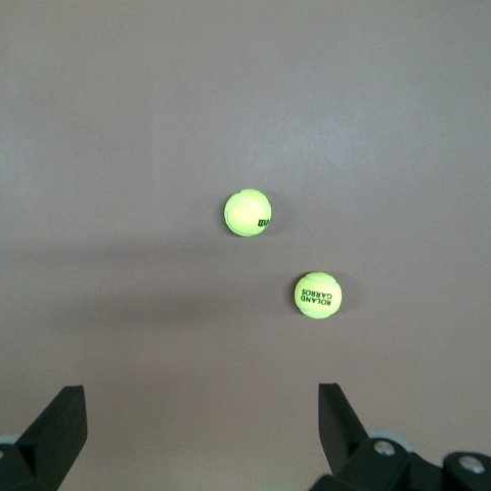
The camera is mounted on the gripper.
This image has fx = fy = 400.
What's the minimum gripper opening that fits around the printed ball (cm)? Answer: 6.8 centimeters
